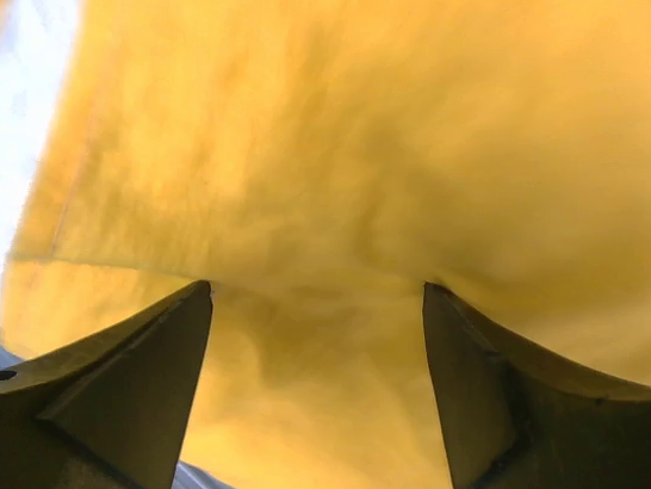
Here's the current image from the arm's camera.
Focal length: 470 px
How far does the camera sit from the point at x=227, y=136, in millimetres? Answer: Somewhere near 148 mm.
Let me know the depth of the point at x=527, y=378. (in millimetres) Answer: About 74 mm.
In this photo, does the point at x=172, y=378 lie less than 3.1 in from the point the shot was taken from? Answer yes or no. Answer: No.
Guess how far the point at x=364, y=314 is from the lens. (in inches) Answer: The camera is 6.2 in from the point at x=364, y=314.
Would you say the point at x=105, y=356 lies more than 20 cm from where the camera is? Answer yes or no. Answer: No.
